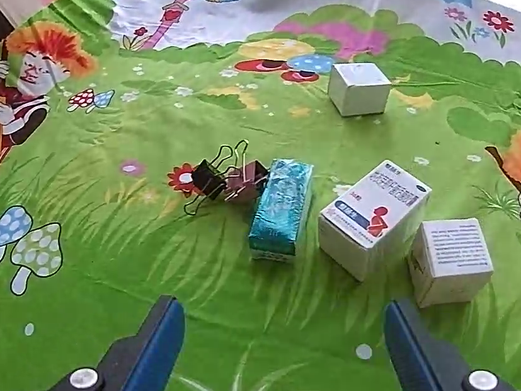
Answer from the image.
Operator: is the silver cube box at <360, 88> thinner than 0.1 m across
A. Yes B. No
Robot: A
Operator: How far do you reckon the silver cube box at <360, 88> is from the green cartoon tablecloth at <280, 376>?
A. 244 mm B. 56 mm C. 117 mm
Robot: A
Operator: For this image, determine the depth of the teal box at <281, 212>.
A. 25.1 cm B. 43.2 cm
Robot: A
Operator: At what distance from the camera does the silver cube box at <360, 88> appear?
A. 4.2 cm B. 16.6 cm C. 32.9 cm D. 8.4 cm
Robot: C
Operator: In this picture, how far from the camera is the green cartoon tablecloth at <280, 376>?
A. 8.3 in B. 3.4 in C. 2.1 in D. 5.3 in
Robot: A
